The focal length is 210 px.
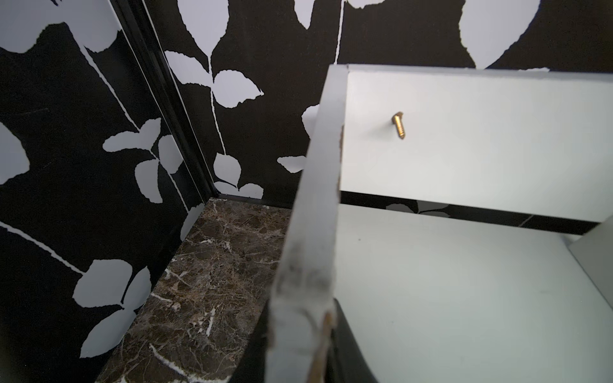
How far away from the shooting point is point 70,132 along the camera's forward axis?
0.282 meters

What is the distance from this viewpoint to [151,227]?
1.399 feet

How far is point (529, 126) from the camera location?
0.352 feet

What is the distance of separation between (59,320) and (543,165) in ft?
1.739

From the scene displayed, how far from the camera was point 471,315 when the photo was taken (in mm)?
128

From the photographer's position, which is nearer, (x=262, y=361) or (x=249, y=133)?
(x=262, y=361)

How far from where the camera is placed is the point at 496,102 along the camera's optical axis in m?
0.104

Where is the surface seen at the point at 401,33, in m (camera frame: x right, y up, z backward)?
(0.134, 0.190, -0.286)

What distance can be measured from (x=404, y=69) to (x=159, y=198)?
18.89 inches

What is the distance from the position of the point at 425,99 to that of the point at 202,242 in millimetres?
475

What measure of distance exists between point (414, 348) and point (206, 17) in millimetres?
428

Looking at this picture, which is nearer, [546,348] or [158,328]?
[546,348]

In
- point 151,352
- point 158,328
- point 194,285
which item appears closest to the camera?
point 151,352

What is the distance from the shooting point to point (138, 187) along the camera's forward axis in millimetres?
389

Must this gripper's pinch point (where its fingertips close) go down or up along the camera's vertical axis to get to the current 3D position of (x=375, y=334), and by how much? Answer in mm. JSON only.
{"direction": "down", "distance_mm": 30}

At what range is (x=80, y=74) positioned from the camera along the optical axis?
0.938 ft

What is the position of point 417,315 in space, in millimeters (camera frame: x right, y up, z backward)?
(70, -73, -129)

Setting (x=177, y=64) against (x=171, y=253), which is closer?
(x=177, y=64)

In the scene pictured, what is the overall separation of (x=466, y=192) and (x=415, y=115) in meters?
0.068

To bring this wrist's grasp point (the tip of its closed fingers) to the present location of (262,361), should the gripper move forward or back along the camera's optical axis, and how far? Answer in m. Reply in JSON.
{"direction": "back", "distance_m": 0.045}

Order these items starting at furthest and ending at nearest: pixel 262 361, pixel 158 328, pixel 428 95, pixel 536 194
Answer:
pixel 158 328 > pixel 536 194 > pixel 428 95 > pixel 262 361

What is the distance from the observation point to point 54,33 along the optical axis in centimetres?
25.5

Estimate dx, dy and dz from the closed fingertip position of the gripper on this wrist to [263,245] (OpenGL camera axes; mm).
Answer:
(-81, -68, -364)

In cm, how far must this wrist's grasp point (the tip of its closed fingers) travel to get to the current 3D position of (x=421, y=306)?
8.5

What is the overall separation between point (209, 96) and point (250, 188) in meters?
0.225

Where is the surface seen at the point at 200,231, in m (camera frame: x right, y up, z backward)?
(-0.228, -0.096, -0.484)

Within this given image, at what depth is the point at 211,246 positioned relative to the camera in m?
0.459
